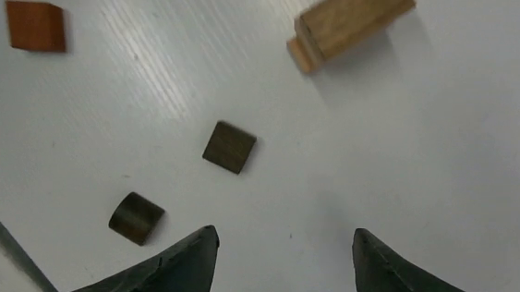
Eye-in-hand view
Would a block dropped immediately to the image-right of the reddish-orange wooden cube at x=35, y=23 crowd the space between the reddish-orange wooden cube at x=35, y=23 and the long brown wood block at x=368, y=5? yes
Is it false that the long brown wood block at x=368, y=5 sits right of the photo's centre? no
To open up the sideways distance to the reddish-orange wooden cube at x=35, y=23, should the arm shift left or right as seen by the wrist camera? right
